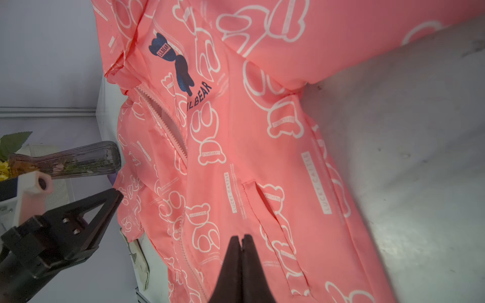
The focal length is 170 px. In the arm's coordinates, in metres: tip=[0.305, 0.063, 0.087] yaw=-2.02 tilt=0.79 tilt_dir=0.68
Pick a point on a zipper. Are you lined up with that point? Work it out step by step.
Zipper: at (155, 105)
Spot straight below the gripper: (293, 205)
Error right in the picture ≈ -0.241 m
Error up in the picture ≈ 0.088 m
Picture right, in the arm's axes = (cos(yaw), sin(yaw)) = (cos(-2.02), sin(-2.02)) = (-0.434, -0.901)
Picture up, in the arm's axes = (-sin(yaw), cos(yaw)) = (0.901, -0.434)
Move = error right × picture right + error up × picture up = -0.241 × (-0.434, -0.901) + 0.088 × (0.901, -0.434) = (0.184, 0.179) m
Goal = tip + move = (0.305, 0.063) + (0.184, 0.179) = (0.489, 0.242) m
Distance to move = √(0.184² + 0.179²) = 0.257 m
Lined up (within 0.02 m)? 0.257 ≥ 0.02, so no
